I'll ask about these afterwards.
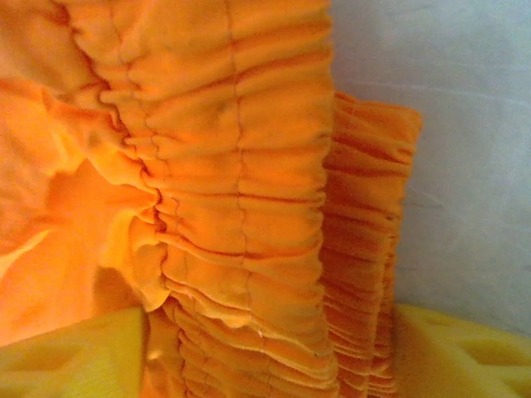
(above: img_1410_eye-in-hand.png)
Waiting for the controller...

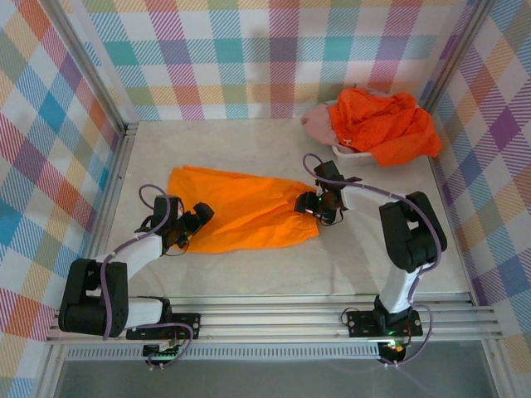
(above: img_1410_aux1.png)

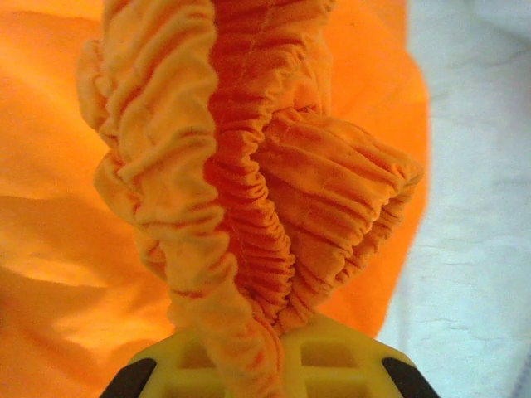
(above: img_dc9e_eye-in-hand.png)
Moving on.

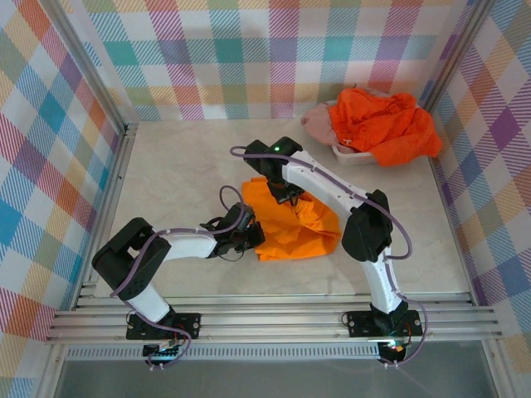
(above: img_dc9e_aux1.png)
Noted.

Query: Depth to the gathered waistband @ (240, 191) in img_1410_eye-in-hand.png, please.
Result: Approx. 7 cm.
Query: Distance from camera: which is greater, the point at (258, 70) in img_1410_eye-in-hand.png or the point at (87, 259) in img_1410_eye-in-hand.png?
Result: The point at (87, 259) in img_1410_eye-in-hand.png.
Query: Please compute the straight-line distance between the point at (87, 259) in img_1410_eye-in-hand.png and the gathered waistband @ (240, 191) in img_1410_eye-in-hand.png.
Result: Approx. 6 cm.
